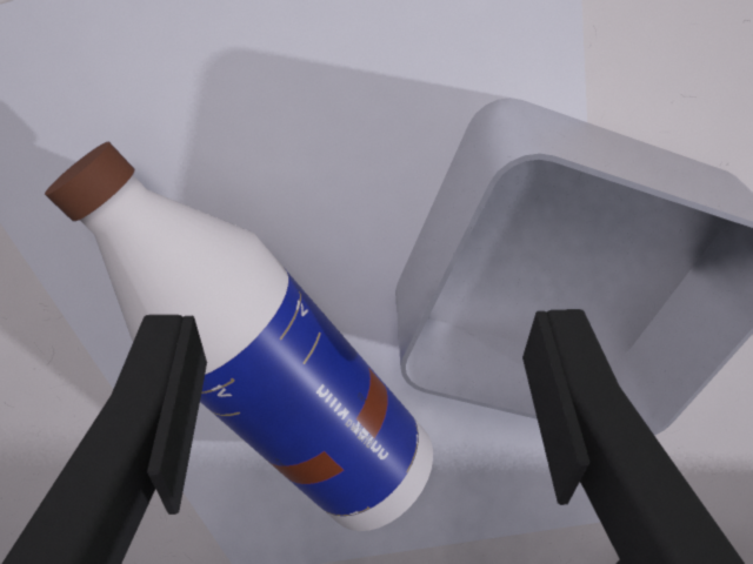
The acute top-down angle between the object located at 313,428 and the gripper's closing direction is 57 degrees.
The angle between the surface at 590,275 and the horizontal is 0 degrees.
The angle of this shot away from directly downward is 36 degrees.
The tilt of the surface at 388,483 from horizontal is 33 degrees.
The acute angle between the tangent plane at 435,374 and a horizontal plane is 90 degrees.
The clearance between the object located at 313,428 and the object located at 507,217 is 22 mm.
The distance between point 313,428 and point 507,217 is 126 mm.
